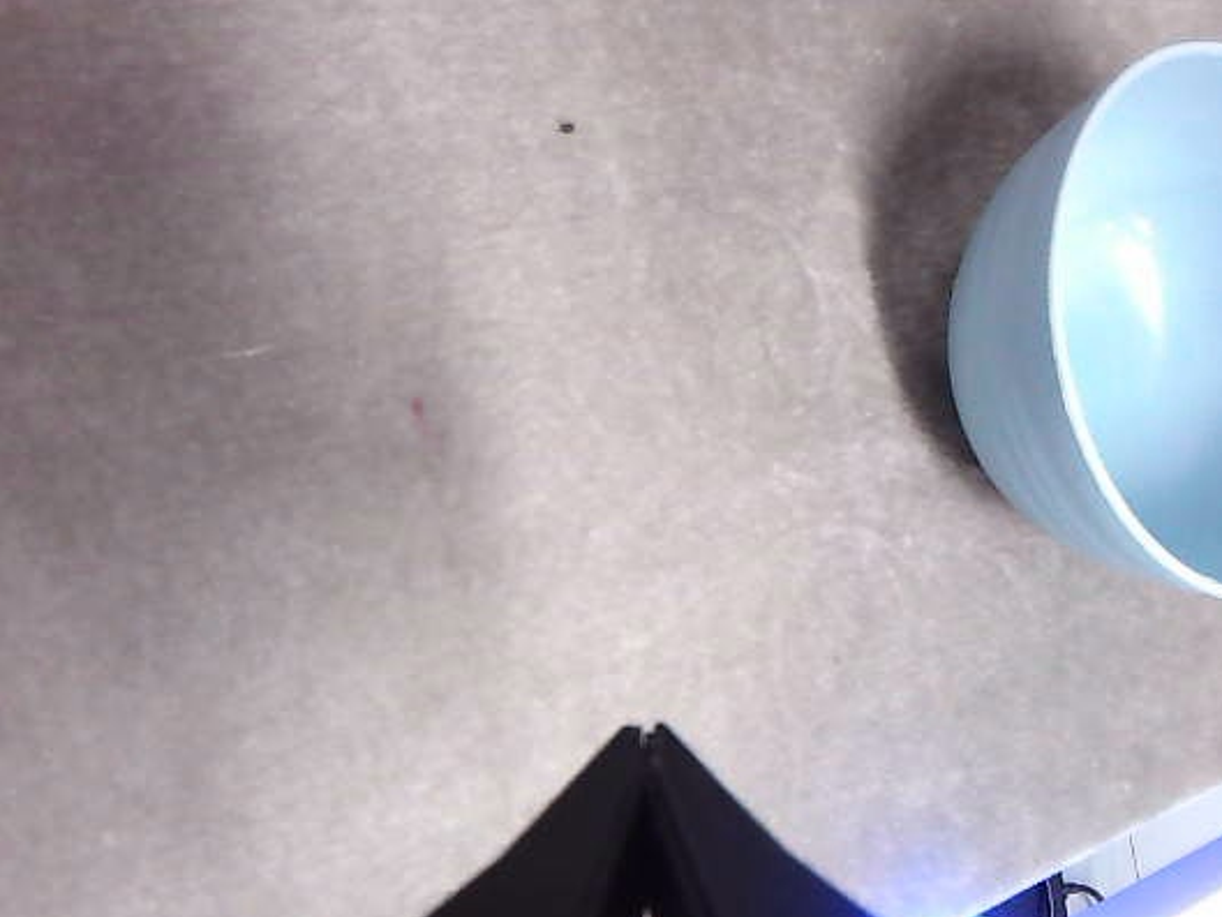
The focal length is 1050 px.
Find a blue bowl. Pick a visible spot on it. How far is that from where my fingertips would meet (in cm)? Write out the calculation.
Where the fingertips would meet: pixel (642, 758), depth ≈ 13.3 cm
Blue bowl: pixel (1158, 315), depth ≈ 28.1 cm
Forward = object depth - fingertip depth = 28.1 - 13.3 = 14.8 cm
Right of the fingertips ≈ 13.8 cm
Down from the fingertips ≈ -8.9 cm
Total distance = √(forward² + right² + down²) = √(14.8² + 13.8² + (-8.9)²) = 22.1 cm
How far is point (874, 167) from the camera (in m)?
0.25
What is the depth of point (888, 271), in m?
0.25
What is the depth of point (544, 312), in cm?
21.3
